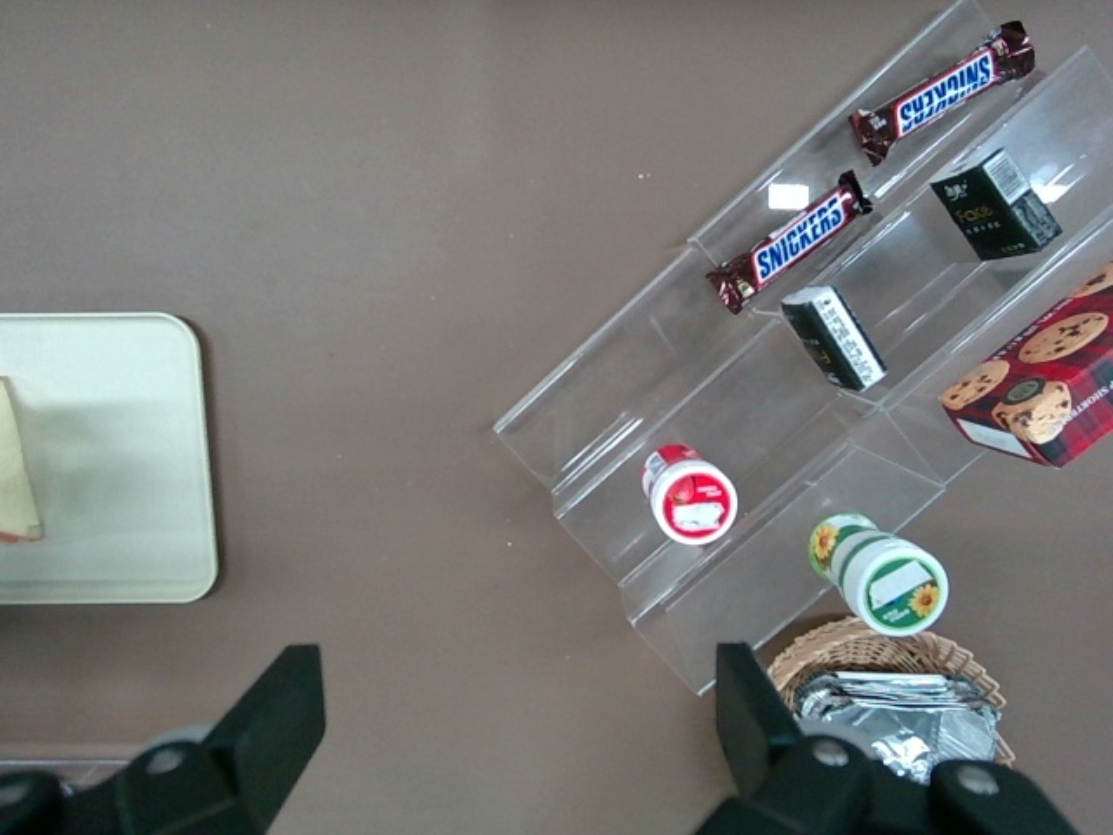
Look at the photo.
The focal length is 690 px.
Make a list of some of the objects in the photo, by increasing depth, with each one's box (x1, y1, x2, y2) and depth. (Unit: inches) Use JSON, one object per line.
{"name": "white cup with red label", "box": [642, 444, 737, 544], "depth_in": 16.0}
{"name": "chocolate bar", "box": [781, 287, 887, 391], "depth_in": 16.9}
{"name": "chocolate bar", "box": [706, 170, 873, 313], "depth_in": 20.2}
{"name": "clear plastic organizer", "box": [496, 0, 1042, 489], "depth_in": 23.5}
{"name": "clear plastic organizer", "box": [496, 49, 1113, 692], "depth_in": 23.9}
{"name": "wicker basket", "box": [769, 618, 1016, 767], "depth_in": 24.3}

